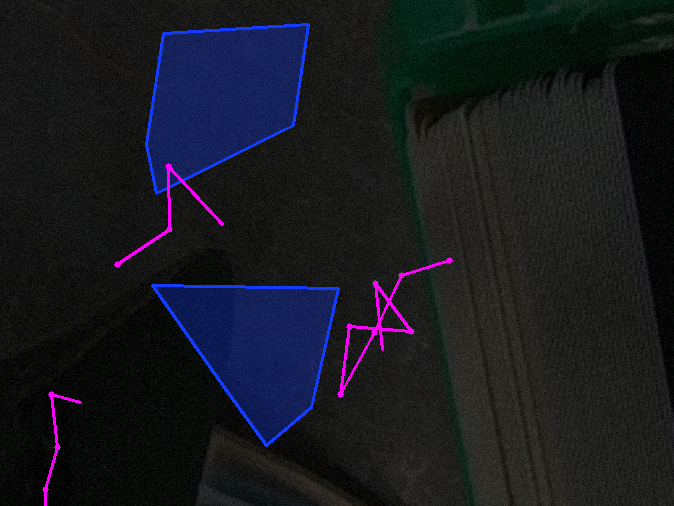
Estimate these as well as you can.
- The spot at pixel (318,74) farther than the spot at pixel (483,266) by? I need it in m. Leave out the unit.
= 0.084
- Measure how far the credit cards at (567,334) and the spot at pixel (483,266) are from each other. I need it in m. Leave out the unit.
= 0.018
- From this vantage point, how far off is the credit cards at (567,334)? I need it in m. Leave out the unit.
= 0.164
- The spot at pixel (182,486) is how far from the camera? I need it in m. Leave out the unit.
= 0.136
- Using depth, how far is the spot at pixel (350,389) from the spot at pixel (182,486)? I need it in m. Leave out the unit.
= 0.137
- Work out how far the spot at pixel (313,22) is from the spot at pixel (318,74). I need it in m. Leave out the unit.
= 0.013
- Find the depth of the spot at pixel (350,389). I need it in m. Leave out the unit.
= 0.271
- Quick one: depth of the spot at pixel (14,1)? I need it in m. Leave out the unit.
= 0.319
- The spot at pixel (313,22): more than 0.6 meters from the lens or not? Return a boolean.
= false
